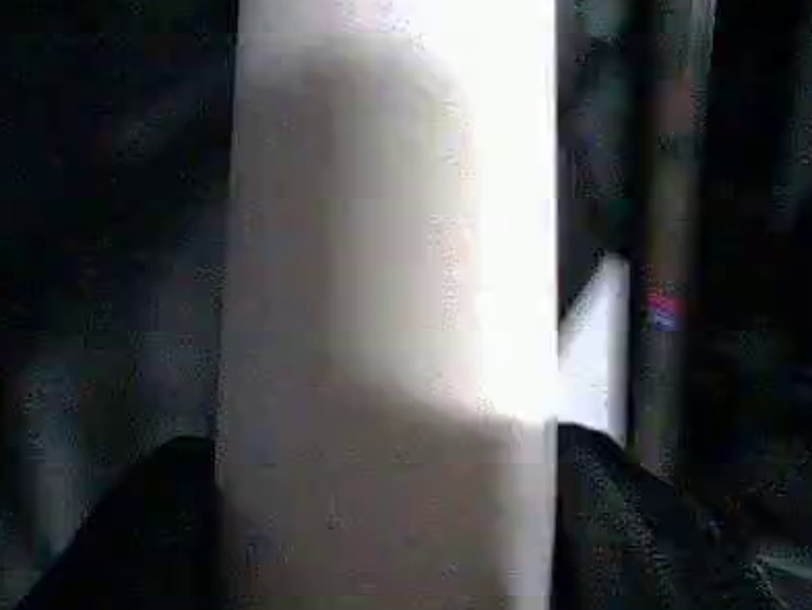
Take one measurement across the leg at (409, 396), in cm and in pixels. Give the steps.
Real size ≈ 3.7 cm
Endpoints: (221, 396), (554, 397)
Size in the image = sqrt((554 - 221)^2 + (397 - 396)^2) = 333 px
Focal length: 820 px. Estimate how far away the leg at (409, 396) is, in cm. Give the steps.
Depth = focal length * real size / size in the image = 820 * 3.7 / 333 = 9.1 cm
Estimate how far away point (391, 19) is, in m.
0.086
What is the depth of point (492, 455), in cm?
8.4
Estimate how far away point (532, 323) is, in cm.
8.8
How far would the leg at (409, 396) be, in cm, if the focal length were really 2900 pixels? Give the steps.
Depth = focal length * real size / size in the image = 2900 * 3.7 / 333 = 32.2 cm
